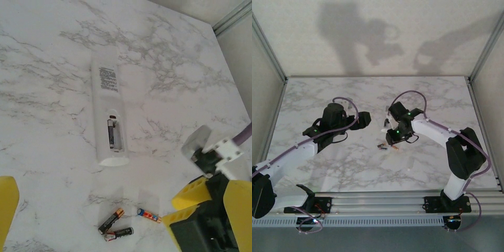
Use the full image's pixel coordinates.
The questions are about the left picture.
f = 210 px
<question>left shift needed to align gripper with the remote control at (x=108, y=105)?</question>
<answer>yes</answer>
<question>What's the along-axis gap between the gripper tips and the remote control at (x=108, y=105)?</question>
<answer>The remote control at (x=108, y=105): 23.1 cm.</answer>
